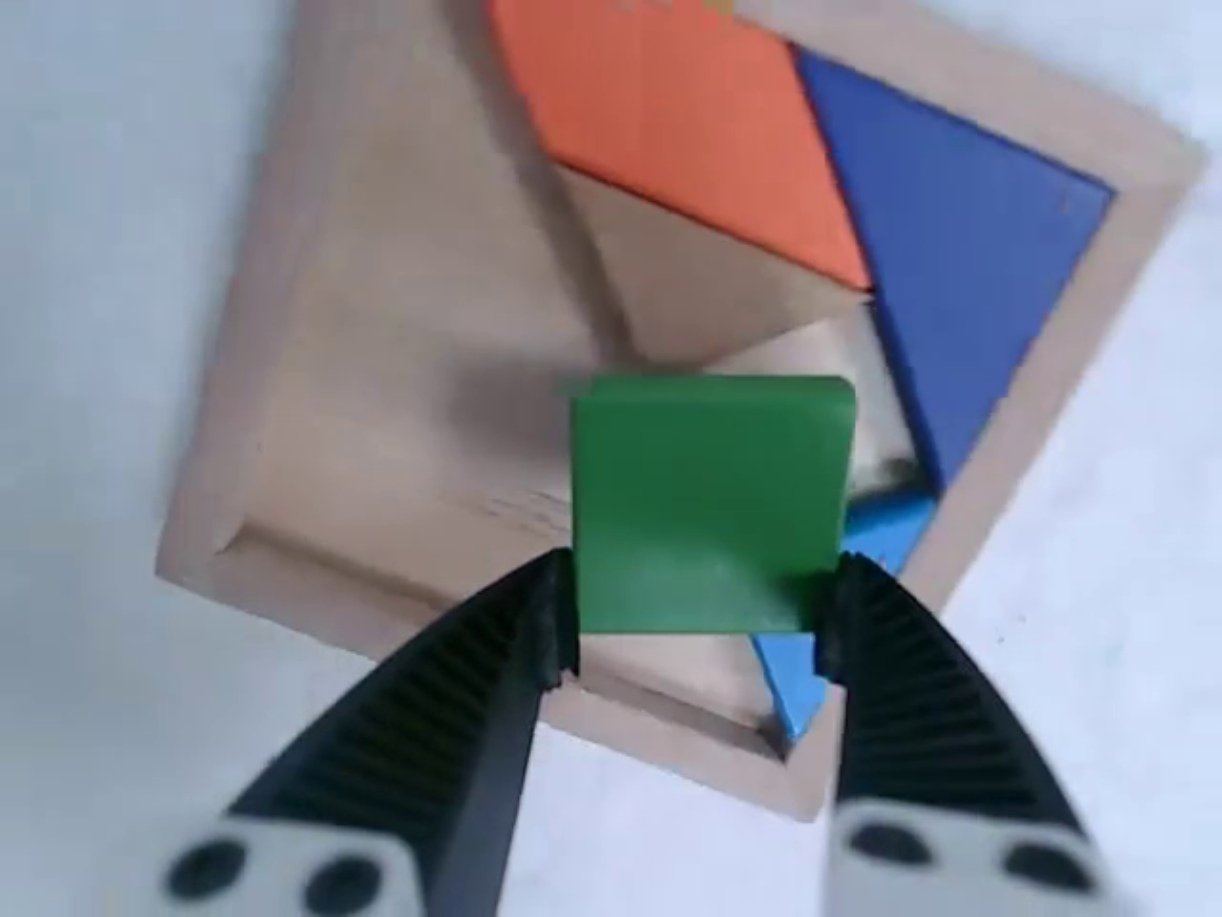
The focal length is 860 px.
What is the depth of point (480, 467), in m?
0.138
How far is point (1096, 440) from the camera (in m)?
0.139
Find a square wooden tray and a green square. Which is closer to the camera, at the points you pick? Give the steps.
Square wooden tray: pixel (226, 558), depth ≈ 14.3 cm
Green square: pixel (711, 501), depth ≈ 11.4 cm
Comparison: 11.4 < 14.3
Answer: green square
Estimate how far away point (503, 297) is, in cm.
12.9
